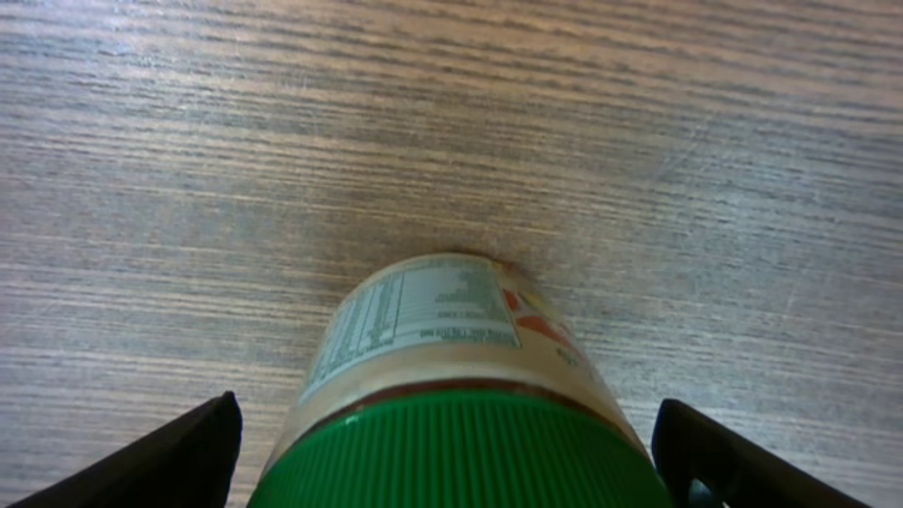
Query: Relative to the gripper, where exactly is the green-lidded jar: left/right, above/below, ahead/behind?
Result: Measured from the fingertips in the gripper frame, the green-lidded jar lies 0.2 cm right, 2.8 cm up and 2.7 cm back.
